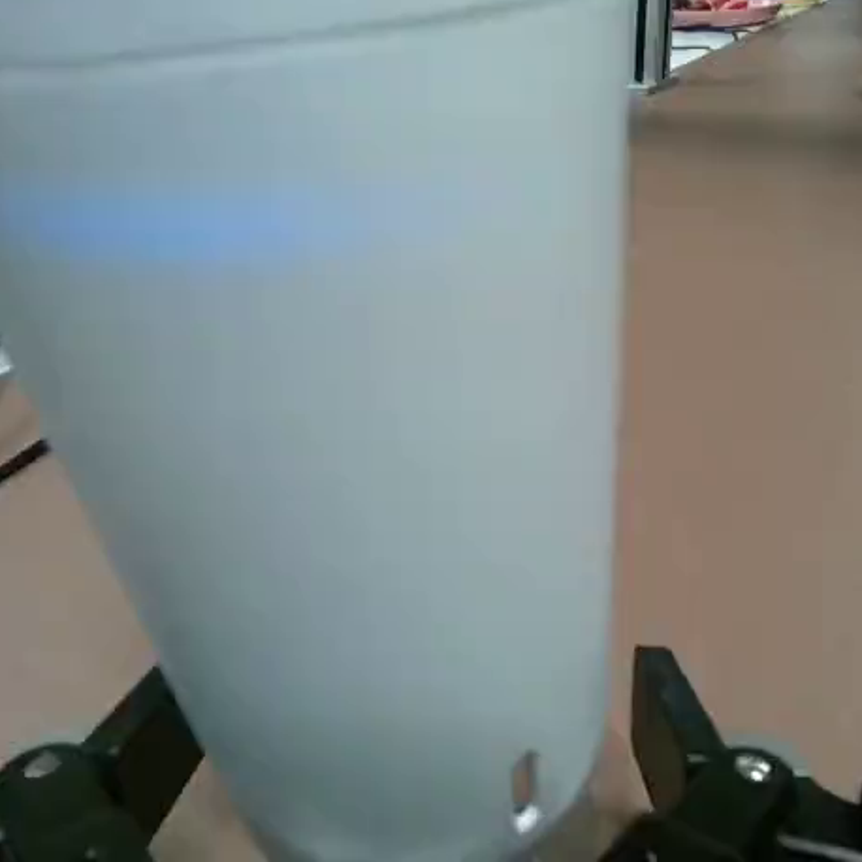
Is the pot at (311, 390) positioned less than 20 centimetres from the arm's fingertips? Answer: yes
